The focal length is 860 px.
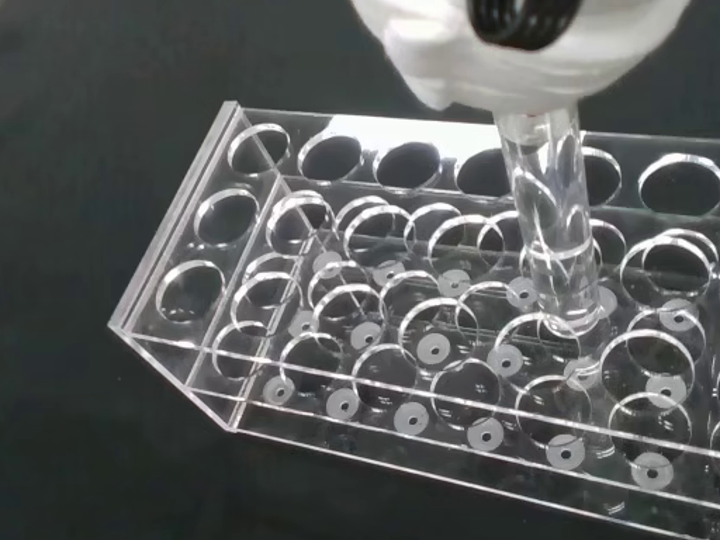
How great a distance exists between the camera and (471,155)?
230mm

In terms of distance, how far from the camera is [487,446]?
0.839 feet

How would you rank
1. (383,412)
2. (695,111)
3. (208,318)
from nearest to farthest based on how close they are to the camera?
(208,318)
(383,412)
(695,111)

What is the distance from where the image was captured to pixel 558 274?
19.6 cm

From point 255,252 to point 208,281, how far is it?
0.052 feet

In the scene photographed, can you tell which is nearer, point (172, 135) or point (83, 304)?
point (83, 304)

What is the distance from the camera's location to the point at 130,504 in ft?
0.93

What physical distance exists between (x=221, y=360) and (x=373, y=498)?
0.202 feet

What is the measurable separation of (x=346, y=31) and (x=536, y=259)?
21.0 centimetres

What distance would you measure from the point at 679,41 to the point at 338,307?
0.544 feet

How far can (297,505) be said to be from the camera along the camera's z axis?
0.27m

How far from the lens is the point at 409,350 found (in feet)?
0.85

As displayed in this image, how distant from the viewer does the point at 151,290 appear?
23.4cm

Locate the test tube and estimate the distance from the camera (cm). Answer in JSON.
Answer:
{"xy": [550, 232], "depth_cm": 18.1}

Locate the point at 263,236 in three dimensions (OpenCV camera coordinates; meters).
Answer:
(-0.028, -0.010, 0.247)

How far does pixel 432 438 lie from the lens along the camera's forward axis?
0.860 feet

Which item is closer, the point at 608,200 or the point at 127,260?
the point at 608,200

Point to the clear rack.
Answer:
(355,339)

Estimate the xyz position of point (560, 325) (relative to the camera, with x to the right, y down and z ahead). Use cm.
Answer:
(5.1, 1.4, 21.8)
